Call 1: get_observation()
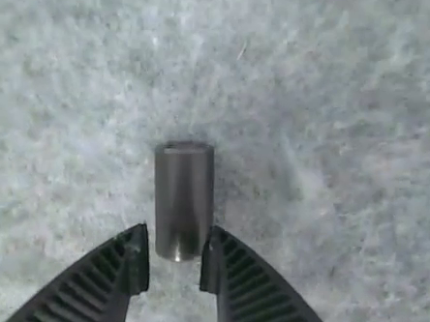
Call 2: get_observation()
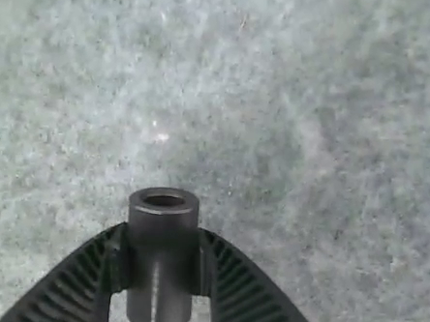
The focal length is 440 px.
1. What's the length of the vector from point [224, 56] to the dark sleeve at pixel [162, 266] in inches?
~2.9 in
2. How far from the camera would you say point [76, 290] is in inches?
~3.8 in
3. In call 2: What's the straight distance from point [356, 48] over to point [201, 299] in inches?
~3.9 in
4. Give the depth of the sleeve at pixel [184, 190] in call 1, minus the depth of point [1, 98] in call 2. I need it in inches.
-0.8 in
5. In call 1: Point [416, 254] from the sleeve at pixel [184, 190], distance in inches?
~3.1 in
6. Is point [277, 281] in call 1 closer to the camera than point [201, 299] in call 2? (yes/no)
yes
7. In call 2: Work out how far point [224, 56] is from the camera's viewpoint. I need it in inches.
~5.8 in
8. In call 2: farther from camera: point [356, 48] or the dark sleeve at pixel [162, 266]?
point [356, 48]
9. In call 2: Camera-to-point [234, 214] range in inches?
~5.8 in
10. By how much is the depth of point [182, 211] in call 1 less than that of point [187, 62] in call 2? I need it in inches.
0.9 in
